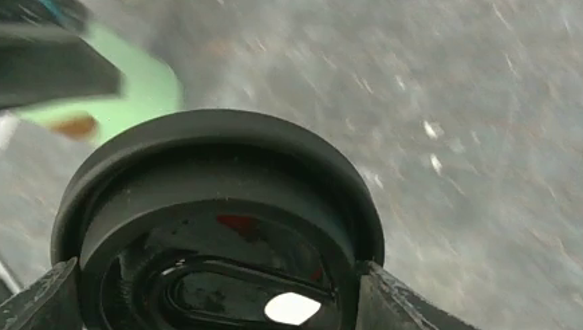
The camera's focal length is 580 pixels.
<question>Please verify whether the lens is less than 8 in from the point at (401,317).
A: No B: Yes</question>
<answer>B: Yes</answer>
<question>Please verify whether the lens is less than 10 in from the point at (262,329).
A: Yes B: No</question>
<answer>A: Yes</answer>
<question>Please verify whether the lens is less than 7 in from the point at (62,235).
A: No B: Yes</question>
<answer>B: Yes</answer>
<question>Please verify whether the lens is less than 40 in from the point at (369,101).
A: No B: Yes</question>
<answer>B: Yes</answer>
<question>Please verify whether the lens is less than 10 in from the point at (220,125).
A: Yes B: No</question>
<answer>A: Yes</answer>
